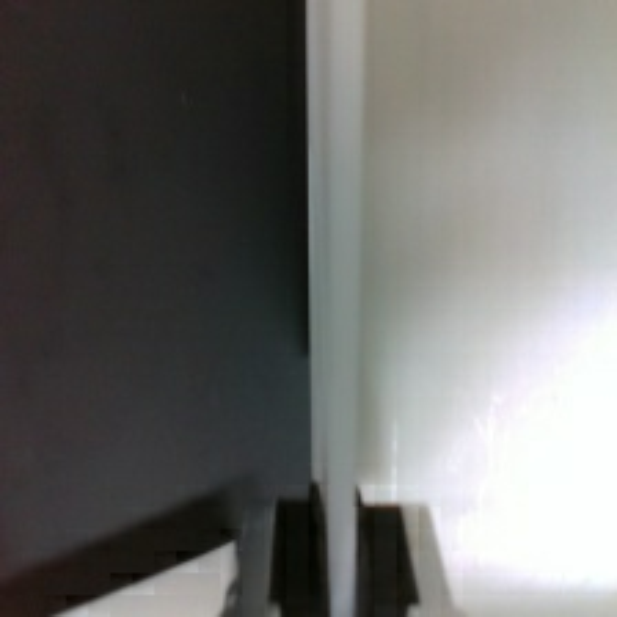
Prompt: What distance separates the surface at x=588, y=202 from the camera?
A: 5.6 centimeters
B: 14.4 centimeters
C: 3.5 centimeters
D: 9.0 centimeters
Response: B

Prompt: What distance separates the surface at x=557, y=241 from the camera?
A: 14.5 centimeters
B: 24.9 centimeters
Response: A

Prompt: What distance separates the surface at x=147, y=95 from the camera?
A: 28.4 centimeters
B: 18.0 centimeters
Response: B

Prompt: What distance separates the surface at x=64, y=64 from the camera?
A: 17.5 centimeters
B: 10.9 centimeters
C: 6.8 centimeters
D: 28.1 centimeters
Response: A

